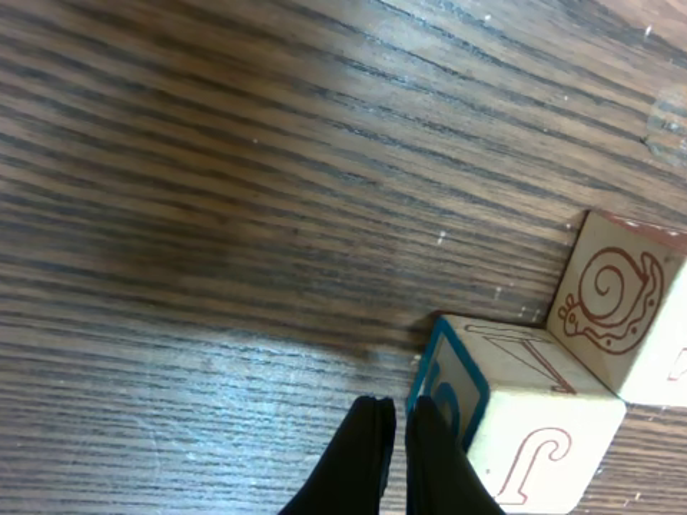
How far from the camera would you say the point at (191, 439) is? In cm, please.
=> Roughly 11.0 centimeters.
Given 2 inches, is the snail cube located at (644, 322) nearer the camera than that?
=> No.
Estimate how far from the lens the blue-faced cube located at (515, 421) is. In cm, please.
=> Roughly 8.0 centimeters.
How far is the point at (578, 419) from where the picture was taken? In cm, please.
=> Roughly 8.2 centimeters.
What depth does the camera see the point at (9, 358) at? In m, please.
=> Roughly 0.097 meters.
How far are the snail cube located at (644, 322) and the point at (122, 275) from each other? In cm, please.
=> Roughly 10.0 centimeters.
